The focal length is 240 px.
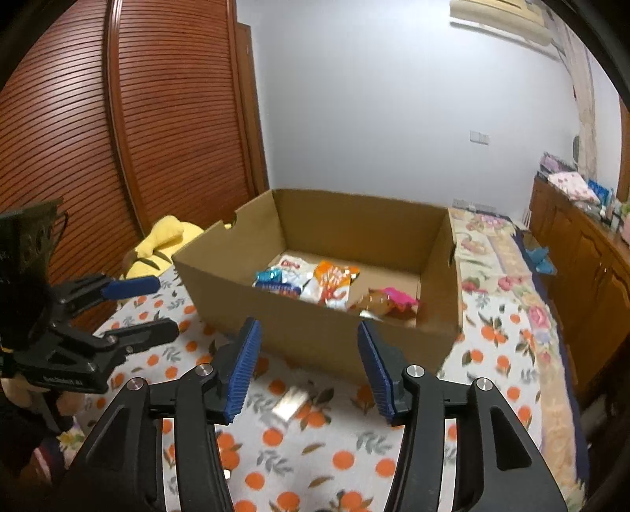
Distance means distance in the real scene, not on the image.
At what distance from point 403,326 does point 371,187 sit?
6.786ft

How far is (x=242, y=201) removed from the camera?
50.67 inches

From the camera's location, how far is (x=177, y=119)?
30.42 inches

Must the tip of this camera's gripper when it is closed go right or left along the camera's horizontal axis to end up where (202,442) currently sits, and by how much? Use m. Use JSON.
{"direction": "left", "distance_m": 0.029}

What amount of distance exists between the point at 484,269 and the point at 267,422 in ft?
3.097

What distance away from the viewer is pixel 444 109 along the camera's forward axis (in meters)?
1.390

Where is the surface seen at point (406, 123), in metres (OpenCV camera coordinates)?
(0.782, -1.093, 1.596)

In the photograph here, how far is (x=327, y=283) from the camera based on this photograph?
355mm

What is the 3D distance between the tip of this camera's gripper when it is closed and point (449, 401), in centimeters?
8.2

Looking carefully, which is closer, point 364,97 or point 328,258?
point 328,258

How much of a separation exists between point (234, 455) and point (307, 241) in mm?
367

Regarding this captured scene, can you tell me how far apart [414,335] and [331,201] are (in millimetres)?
280

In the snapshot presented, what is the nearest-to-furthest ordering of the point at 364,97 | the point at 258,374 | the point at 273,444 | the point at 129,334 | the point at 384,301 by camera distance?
the point at 129,334 → the point at 273,444 → the point at 258,374 → the point at 384,301 → the point at 364,97

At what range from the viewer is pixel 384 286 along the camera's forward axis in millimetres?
369

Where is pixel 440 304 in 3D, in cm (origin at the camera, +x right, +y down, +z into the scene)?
(13.2, 4.3, 21.6)

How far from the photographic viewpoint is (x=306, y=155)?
82.93 inches

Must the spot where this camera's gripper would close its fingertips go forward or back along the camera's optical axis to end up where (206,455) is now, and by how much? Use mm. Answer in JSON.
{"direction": "back", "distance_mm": 86}

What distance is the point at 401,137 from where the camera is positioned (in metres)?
1.680

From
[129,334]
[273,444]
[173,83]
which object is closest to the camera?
[129,334]

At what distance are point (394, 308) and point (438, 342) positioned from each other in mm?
147

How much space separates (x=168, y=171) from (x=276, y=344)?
888 mm

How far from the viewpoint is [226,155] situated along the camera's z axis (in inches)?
43.22

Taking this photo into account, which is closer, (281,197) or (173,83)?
(281,197)

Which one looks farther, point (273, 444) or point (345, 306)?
point (345, 306)

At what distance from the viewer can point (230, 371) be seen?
7.9 centimetres

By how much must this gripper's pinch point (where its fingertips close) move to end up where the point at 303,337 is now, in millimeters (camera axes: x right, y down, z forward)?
(-6, 35, 91)

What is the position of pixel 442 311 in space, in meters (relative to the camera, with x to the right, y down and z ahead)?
(0.126, 0.047, 0.201)
